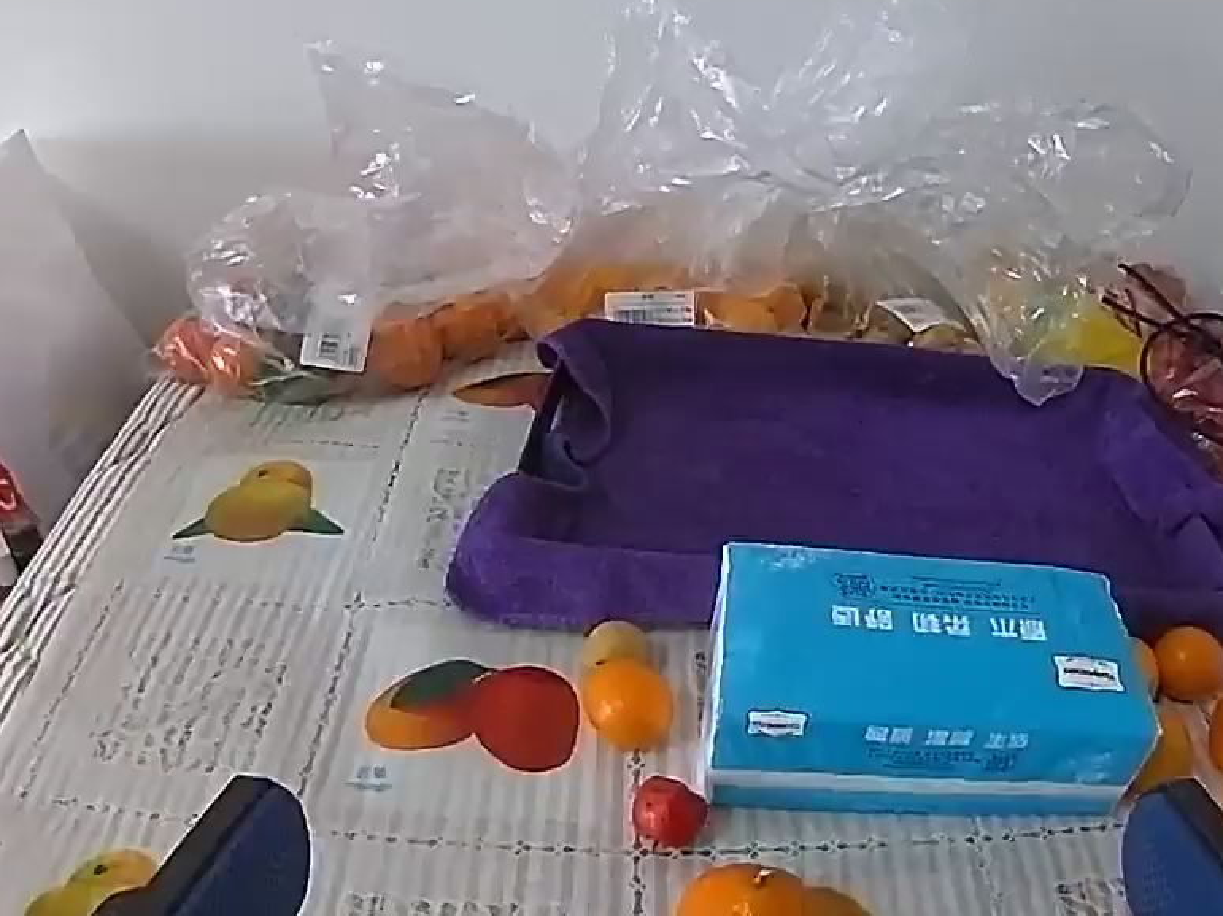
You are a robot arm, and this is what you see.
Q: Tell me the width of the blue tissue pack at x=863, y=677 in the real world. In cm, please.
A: 9.3 cm
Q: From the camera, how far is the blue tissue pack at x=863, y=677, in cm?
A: 31.4 cm
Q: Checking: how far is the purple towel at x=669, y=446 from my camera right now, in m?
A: 0.512 m
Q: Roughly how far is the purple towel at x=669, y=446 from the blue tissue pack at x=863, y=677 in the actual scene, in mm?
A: 228 mm
